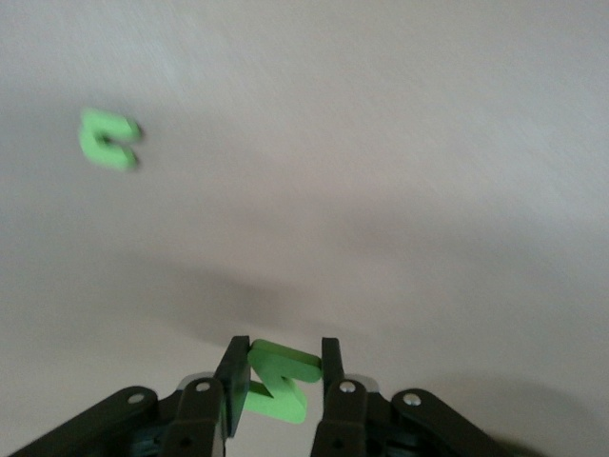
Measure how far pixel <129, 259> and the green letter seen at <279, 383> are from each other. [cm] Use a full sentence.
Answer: The vector from pixel <129, 259> to the green letter seen at <279, 383> has a length of 11.1 cm.
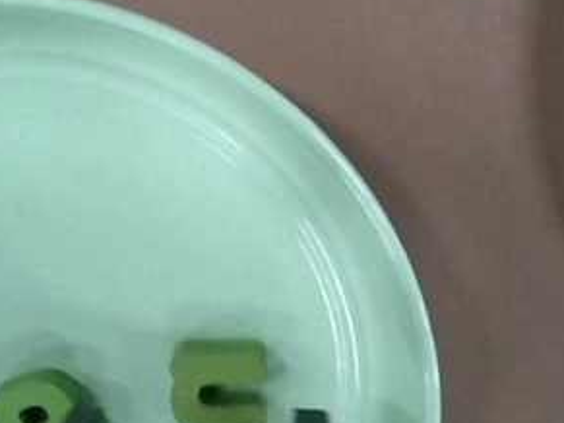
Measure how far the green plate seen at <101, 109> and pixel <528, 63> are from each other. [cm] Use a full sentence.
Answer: The vector from the green plate seen at <101, 109> to pixel <528, 63> has a length of 10.2 cm.
